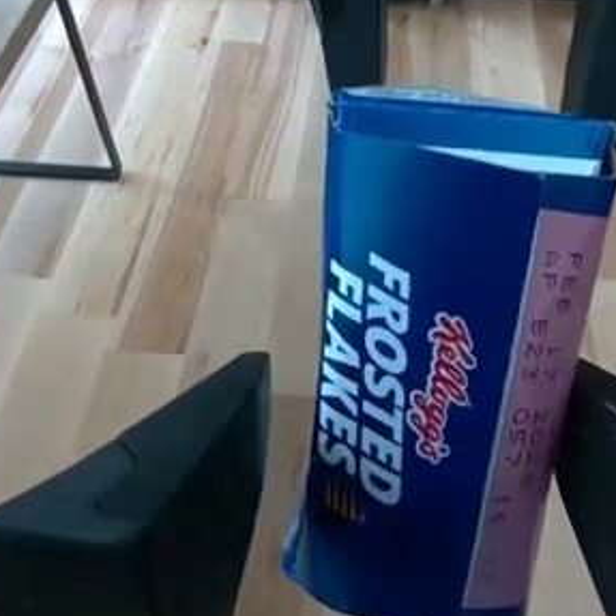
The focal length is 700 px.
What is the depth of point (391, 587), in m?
0.095
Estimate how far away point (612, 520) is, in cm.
8.4
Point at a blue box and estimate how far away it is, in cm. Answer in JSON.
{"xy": [468, 183], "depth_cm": 8.3}
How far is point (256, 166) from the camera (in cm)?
47.6
